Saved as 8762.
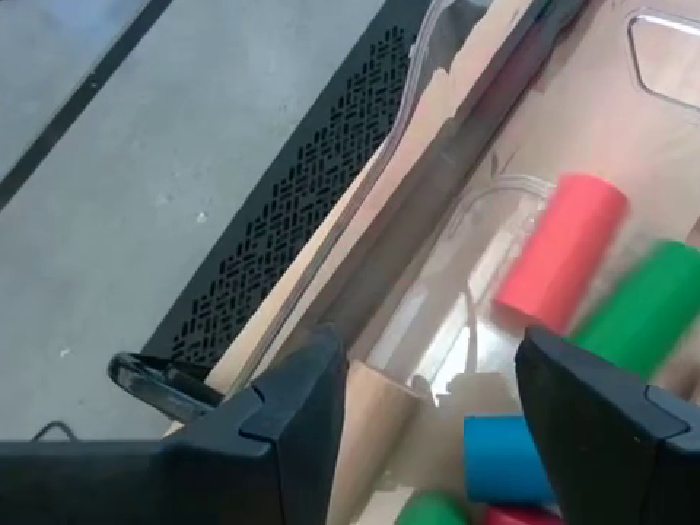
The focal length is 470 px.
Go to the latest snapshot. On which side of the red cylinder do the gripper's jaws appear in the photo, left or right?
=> Left
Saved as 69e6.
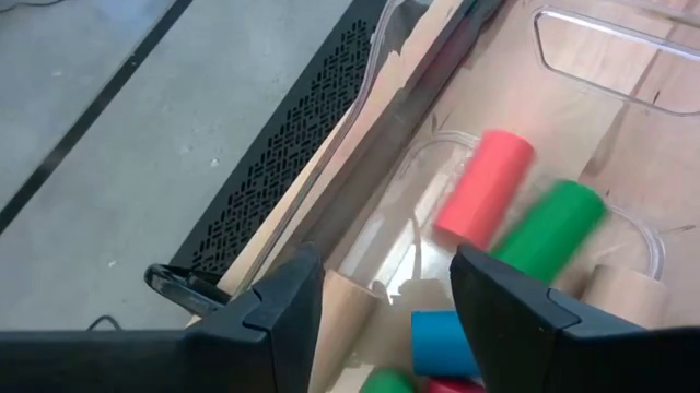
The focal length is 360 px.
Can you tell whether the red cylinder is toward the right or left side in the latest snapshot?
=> Right
